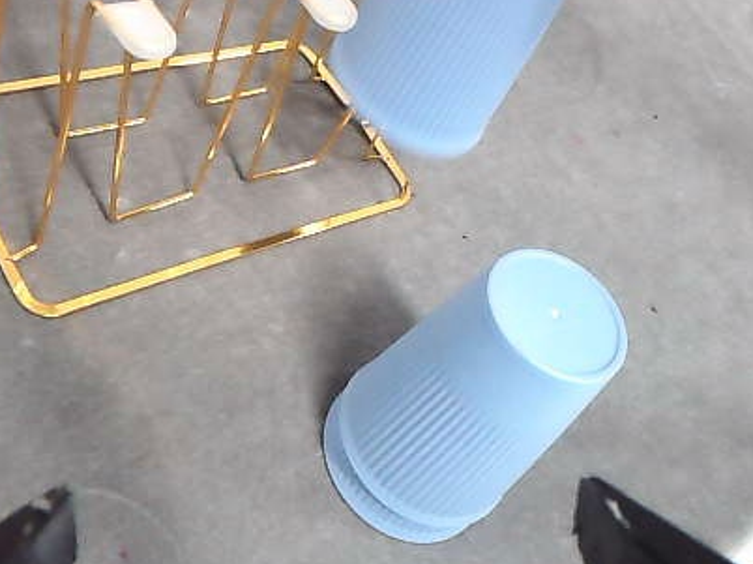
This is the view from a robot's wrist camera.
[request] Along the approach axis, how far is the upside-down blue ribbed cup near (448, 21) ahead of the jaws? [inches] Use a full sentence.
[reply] The approach depth from the fingertips to the upside-down blue ribbed cup near (448, 21) is about 6.1 in.
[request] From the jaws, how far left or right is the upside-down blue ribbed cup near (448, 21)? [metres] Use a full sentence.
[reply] In the left-right direction, the upside-down blue ribbed cup near (448, 21) is displaced from the claw by 0.034 m to the right.
